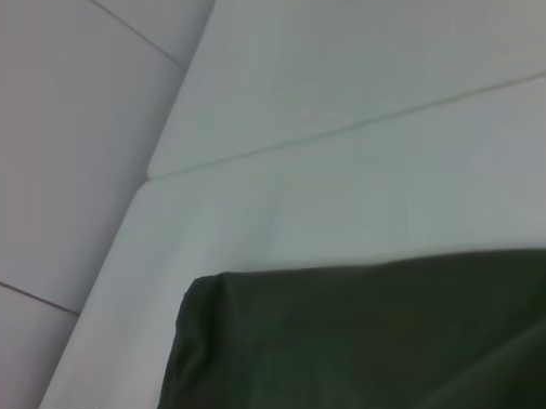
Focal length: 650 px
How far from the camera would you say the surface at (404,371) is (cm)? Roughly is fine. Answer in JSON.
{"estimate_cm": 39}
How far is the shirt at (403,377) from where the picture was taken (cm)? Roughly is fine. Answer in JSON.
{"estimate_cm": 39}
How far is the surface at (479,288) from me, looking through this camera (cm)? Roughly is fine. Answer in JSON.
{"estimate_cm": 38}
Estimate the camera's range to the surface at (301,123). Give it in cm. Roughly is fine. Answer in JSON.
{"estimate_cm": 65}
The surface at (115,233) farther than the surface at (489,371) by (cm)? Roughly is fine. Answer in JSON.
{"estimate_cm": 58}
